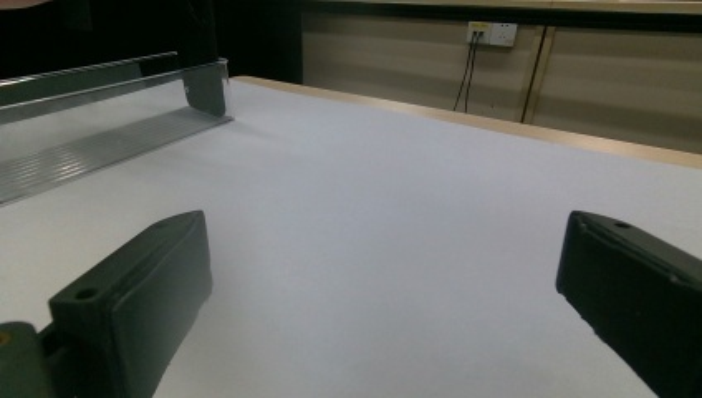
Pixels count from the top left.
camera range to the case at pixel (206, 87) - 16 inches
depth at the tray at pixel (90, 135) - 13 inches
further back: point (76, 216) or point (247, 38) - Point (247, 38)
